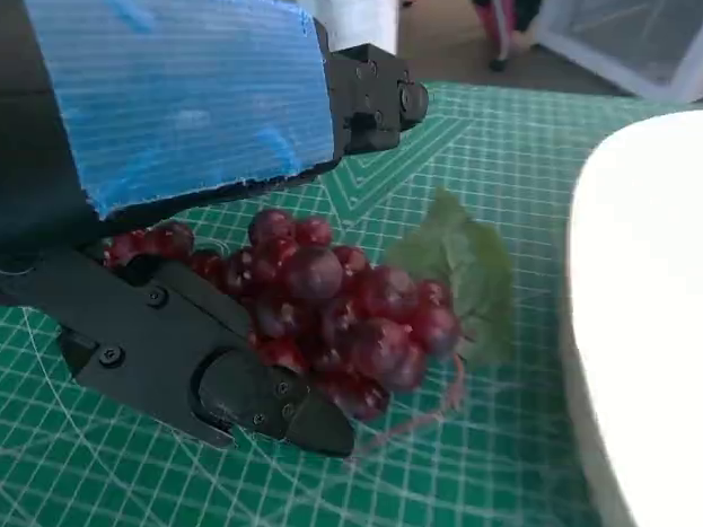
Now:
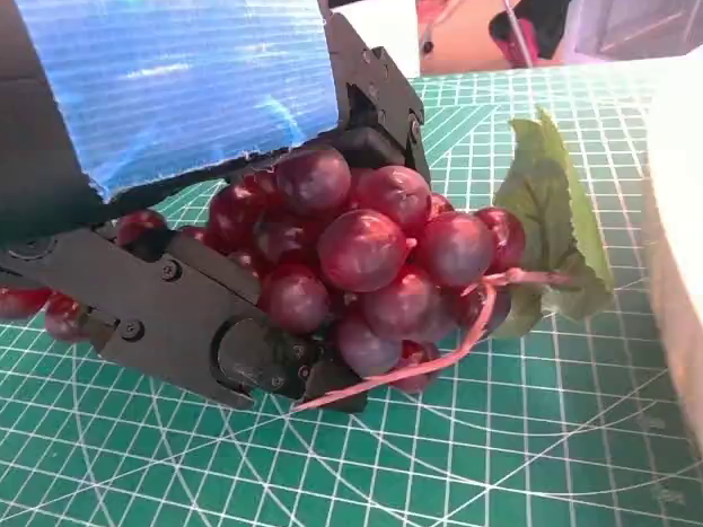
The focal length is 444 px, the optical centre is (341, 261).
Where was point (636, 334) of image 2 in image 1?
[549, 321]
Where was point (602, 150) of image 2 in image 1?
[548, 174]
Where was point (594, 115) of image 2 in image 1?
[547, 142]
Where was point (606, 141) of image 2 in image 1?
[552, 167]
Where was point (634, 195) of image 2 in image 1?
[565, 216]
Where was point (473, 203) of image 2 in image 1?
hidden
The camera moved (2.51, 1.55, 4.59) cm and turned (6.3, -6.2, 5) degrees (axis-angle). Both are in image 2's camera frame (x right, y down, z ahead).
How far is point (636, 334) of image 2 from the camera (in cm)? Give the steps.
Same point in image 1: (549, 321)
Lens distortion: small
Corrected for the turn = (549, 321) rotated by (-6.3, 6.2, -5) degrees = (623, 355)
Shift in y = 355 - 334 = 21 px
Pixels from centre = 355 - 261 = 94 px
Depth = (focal length · move down - pixels from centre · move ahead) / shift = (444 · 1.55 - 94 · 4.59) / 21 = (688.2 - 431.46) / 21 = 256.74 / 21 = 12.2 cm
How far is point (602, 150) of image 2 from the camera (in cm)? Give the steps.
Same point in image 1: (548, 174)
Lens distortion: small
Corrected for the turn = (548, 174) rotated by (-6.3, 6.2, -5) degrees = (599, 200)
Shift in y = 200 - 150 = 50 px
Pixels from centre = 200 - 261 = -61 px
Depth = (focal length · move down - pixels from centre · move ahead) / shift = (444 · 1.55 - (-61) · 4.59) / 50 = (688.2 - (-279.99)) / 50 = 968.19 / 50 = 19.4 cm
